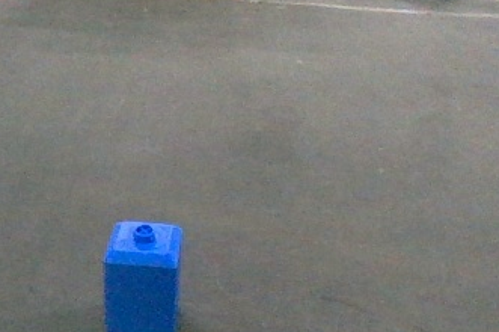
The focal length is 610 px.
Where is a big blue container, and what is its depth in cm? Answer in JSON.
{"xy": [143, 252], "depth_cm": 36.7}
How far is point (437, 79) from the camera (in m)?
0.963
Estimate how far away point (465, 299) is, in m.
0.461
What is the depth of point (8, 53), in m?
0.975
